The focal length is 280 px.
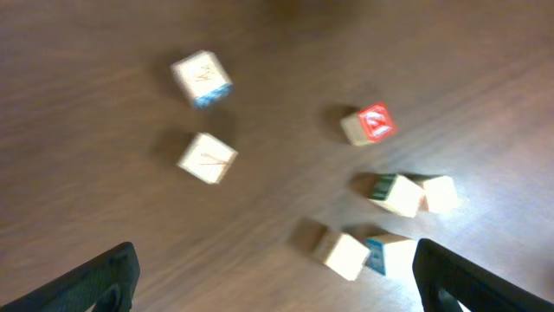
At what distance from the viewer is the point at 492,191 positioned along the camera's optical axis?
324 millimetres

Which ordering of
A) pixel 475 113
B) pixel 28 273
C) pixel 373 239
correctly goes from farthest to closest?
pixel 475 113
pixel 373 239
pixel 28 273

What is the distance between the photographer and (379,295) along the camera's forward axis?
27.8cm

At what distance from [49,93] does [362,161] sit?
0.917ft

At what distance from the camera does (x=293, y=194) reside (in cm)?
26.4

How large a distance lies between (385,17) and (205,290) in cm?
32.8

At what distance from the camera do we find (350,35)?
0.292m

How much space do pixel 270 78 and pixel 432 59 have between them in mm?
192

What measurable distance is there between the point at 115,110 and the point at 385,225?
273 millimetres

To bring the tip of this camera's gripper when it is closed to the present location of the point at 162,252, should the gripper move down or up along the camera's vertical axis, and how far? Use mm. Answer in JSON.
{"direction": "down", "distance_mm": 46}

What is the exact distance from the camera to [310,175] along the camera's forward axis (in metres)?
0.269

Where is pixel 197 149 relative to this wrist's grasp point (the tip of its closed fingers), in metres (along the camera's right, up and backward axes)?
(-0.060, 0.039, -0.120)

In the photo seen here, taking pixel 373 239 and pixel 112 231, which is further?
pixel 373 239

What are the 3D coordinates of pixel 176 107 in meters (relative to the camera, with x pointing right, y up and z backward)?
(-0.088, 0.042, -0.243)

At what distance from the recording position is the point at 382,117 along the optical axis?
10.19 inches

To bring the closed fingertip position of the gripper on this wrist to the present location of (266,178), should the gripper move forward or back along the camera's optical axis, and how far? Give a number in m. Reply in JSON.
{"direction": "forward", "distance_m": 0.163}

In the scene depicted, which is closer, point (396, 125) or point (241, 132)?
point (241, 132)

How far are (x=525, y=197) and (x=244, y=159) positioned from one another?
341 mm

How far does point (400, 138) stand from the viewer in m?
0.298

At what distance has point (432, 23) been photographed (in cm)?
32.1

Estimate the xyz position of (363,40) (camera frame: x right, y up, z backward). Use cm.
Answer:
(9.0, 12.3, -29.6)

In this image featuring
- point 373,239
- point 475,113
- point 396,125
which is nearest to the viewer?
point 373,239

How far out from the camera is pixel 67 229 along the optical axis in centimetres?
21.6

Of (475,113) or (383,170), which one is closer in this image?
(383,170)

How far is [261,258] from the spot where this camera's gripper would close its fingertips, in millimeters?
167

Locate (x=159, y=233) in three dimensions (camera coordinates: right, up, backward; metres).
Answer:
(-0.098, -0.064, -0.232)

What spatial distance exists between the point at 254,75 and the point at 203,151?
0.303 feet
